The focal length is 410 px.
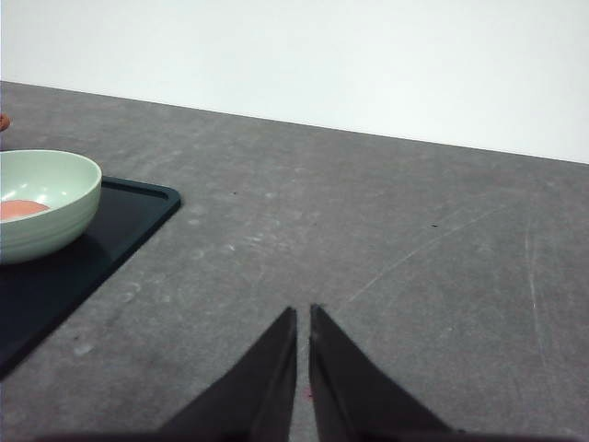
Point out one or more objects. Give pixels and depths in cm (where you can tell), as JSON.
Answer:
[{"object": "tray", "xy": [120, 230], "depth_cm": 38.4}, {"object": "bowl", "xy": [46, 202]}]

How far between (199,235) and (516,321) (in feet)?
0.93

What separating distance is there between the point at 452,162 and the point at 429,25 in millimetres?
204

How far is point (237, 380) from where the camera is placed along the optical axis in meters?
0.08

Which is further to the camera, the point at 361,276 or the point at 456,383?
the point at 361,276

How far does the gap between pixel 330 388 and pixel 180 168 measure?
474 mm

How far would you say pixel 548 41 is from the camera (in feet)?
1.96

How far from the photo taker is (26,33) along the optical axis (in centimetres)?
73.3

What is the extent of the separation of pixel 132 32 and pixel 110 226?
45.7cm

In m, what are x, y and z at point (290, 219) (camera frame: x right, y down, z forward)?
(-0.013, 0.000, 0.436)

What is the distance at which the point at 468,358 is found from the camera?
29.2cm

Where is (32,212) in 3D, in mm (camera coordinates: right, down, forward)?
(-226, -6, 350)

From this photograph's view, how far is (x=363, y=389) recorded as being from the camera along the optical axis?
7.9cm

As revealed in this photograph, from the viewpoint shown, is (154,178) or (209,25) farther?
(209,25)

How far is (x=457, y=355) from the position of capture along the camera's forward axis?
0.29m

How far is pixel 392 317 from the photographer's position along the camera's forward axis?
32.1 cm

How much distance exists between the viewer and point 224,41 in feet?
2.23

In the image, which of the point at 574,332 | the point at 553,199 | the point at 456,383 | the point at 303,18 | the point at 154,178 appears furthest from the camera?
the point at 303,18
